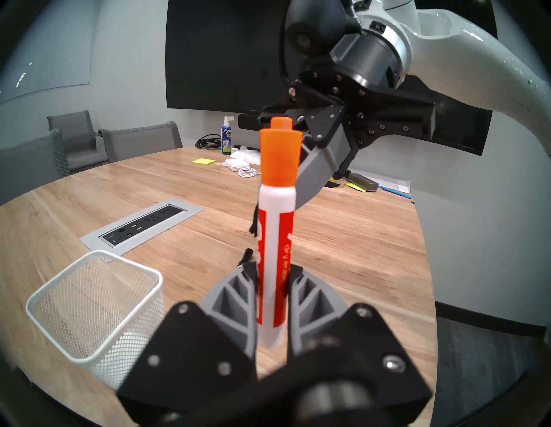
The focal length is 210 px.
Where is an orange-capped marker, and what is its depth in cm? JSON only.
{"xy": [280, 141], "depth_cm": 8.5}
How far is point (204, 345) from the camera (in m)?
0.060
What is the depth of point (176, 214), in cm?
47.5
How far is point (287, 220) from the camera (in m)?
0.102
